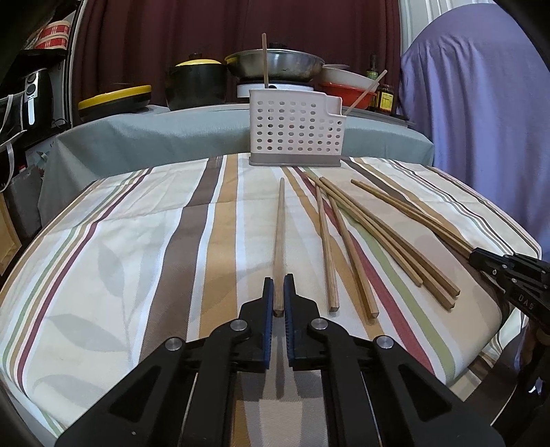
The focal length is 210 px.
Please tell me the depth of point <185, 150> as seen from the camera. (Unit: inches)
18.6 in
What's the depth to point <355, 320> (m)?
0.123 m
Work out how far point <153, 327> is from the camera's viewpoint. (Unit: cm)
11.0 cm
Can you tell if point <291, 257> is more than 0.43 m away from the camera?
no
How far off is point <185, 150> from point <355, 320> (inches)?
20.6 in
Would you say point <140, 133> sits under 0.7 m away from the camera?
yes
